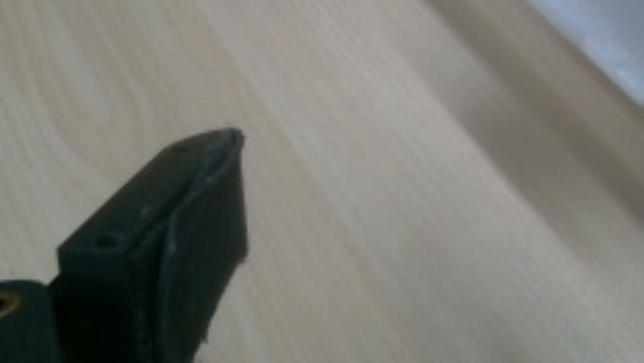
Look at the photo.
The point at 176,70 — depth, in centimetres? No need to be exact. 21 centimetres
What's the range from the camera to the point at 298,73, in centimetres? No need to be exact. 21 centimetres
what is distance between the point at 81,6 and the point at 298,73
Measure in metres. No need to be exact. 0.09 metres
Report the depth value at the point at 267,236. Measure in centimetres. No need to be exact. 19 centimetres
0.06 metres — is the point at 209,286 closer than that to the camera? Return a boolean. false
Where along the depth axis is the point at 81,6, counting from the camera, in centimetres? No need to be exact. 23 centimetres
